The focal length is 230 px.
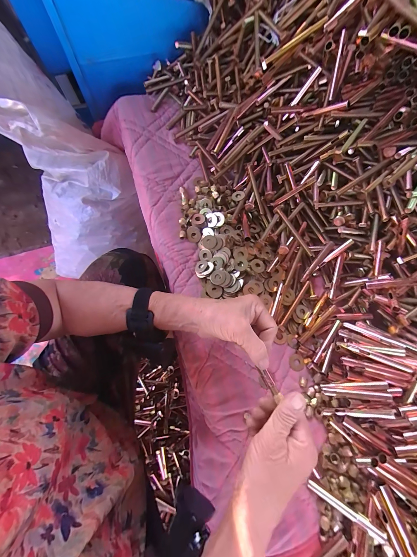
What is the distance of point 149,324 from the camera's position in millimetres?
291

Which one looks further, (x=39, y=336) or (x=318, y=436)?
(x=318, y=436)

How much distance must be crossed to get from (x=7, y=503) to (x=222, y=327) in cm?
22.9

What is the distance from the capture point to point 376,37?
310 mm

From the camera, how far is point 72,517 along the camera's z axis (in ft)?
0.73

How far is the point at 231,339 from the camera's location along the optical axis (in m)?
0.26

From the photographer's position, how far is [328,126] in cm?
41.2

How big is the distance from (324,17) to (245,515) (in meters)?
0.64

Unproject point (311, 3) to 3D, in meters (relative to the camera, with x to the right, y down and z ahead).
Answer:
(0.164, -0.438, 0.361)

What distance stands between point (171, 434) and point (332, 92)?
843mm

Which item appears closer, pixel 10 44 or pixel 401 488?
pixel 401 488

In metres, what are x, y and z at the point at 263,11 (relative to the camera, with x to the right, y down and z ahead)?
(0.093, -0.448, 0.380)

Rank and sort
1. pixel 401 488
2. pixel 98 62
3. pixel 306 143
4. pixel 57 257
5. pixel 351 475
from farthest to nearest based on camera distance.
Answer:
pixel 57 257, pixel 98 62, pixel 306 143, pixel 351 475, pixel 401 488

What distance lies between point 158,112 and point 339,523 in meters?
0.73

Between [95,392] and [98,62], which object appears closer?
[95,392]

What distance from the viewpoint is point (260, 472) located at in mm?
209

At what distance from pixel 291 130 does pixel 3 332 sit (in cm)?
53.0

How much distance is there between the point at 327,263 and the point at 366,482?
0.31m

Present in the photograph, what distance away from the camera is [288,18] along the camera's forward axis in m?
0.38

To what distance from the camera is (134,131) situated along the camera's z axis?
46.4cm

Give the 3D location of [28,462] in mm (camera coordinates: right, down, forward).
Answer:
(-165, 168, 207)

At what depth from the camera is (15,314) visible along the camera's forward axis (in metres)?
0.24

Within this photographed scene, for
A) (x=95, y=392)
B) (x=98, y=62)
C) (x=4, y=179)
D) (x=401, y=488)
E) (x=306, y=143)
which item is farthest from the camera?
(x=4, y=179)
